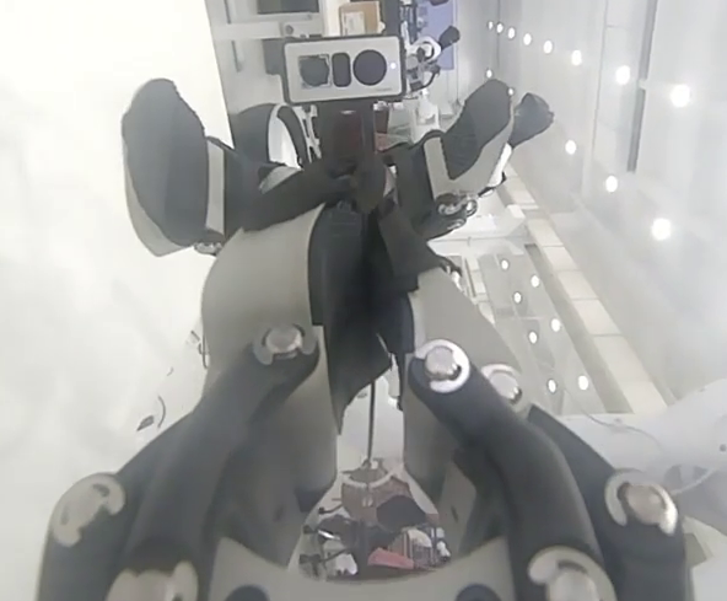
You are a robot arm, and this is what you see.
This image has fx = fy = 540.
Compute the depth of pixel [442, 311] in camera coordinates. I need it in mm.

Pixel [442, 311] sits about 106 mm away.

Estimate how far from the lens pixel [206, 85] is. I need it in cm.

Somewhere near 60.2 cm.

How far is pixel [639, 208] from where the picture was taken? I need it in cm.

543.9 cm, roughly.

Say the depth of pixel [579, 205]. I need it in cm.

It's roughly 622.7 cm from the lens.

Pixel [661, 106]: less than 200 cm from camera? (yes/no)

no

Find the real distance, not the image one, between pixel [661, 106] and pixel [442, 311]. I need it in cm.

About 601.0 cm, straight-line.

